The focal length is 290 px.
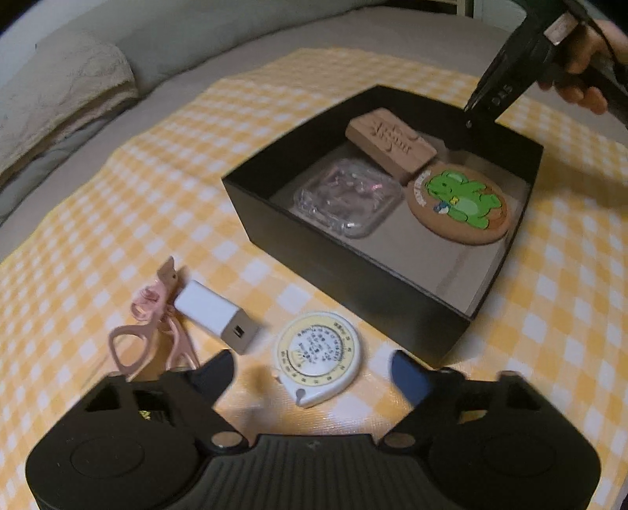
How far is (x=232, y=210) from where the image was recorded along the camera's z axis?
0.263 m

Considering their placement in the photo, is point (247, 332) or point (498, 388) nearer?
point (498, 388)

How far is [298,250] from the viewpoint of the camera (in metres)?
0.180

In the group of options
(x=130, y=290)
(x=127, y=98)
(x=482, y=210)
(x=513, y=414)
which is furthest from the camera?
(x=127, y=98)

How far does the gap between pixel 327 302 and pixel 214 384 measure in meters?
0.105

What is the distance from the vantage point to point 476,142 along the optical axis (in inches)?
8.47

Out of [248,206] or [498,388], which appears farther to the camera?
[248,206]

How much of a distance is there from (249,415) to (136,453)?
124mm

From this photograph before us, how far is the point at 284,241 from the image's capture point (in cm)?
18.5

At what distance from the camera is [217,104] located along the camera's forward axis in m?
0.411

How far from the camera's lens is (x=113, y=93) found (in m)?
0.482

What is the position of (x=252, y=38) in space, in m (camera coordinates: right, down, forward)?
(-0.204, -0.843, 0.711)

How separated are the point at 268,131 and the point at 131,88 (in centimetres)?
54.2

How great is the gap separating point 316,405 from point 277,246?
0.108m

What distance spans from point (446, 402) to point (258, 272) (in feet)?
0.566

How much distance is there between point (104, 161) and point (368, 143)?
483 millimetres

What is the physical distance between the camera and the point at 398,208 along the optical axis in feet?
0.756

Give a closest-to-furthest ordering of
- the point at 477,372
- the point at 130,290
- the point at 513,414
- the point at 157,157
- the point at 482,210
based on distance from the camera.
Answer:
the point at 513,414 < the point at 477,372 < the point at 482,210 < the point at 130,290 < the point at 157,157

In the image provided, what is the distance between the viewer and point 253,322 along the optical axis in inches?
7.43

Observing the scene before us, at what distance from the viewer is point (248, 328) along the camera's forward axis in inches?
7.30

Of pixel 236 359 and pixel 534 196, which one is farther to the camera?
pixel 534 196

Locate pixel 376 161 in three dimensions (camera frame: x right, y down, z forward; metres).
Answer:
(0.057, -0.112, 0.240)

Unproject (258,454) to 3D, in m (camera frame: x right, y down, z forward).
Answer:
(-0.012, 0.037, 0.056)
